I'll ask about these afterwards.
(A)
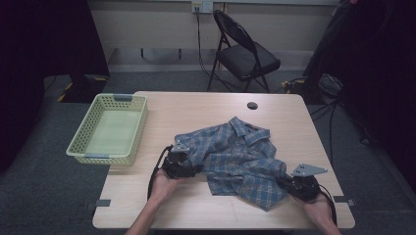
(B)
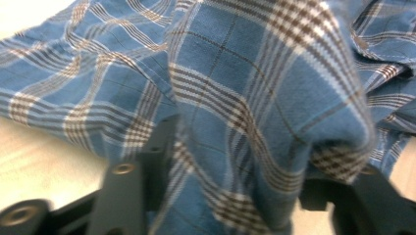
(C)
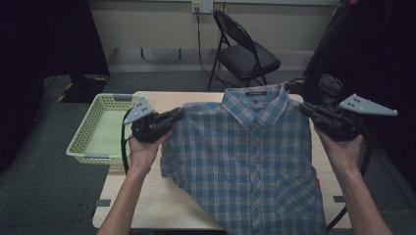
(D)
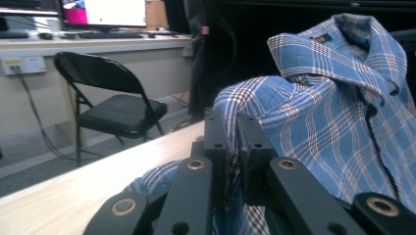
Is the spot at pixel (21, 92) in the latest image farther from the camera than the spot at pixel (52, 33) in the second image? yes
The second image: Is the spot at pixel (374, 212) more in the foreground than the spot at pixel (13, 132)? yes
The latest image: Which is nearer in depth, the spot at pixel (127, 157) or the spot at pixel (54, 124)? the spot at pixel (127, 157)
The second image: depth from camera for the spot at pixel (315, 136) about 5.1 cm
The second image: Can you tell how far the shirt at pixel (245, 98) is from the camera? about 6.3 cm
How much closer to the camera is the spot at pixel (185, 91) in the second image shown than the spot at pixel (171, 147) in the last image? 47.3 cm
